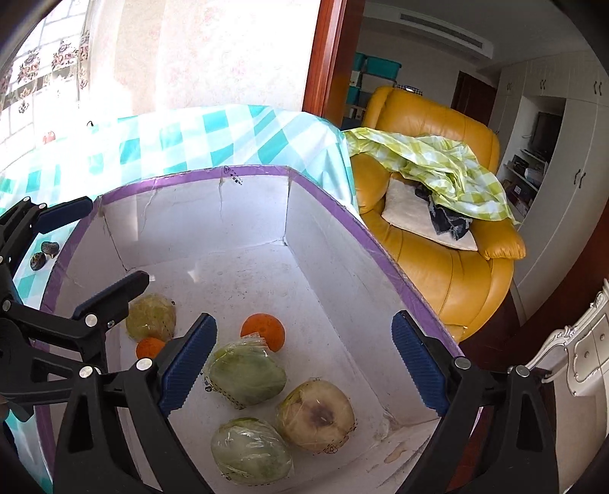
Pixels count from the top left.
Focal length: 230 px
- real distance the spot at (387, 282) to the spot at (138, 94): 1199mm
- camera-to-spot at (387, 282) distance: 168mm
- depth of the spot at (426, 270): 728mm
